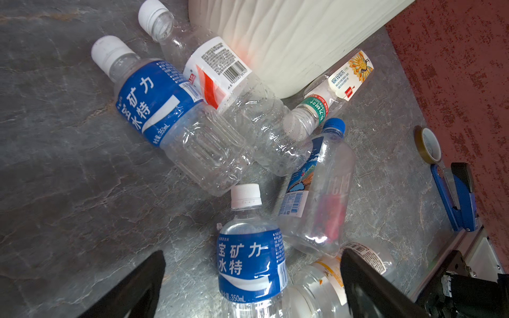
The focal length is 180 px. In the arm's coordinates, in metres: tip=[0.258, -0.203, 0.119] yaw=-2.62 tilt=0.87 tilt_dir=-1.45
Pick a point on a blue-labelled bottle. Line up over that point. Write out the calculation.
Blue-labelled bottle: at (252, 267)
Going straight down, the gripper lands at: (214, 244)
Error right in the picture ≈ 0.024 m
Error up in the picture ≈ -0.014 m
Picture right, in the arm's axes = (cos(yaw), sin(yaw)) = (cos(-2.62), sin(-2.62)) = (-0.867, -0.498)
Picture up, in the arm's axes = (-sin(yaw), cos(yaw)) = (0.498, -0.867)
Move = error right × picture right + error up × picture up = 0.024 × (-0.867, -0.498) + (-0.014) × (0.498, -0.867) = (-0.028, 0.000) m
Goal = tip + move = (0.258, -0.203) + (-0.028, 0.000) = (0.230, -0.203) m
Distance to move = √((-0.028)² + 0.000²) = 0.028 m
Lined up already (within 0.02 m)? 0.028 ≥ 0.02, so no
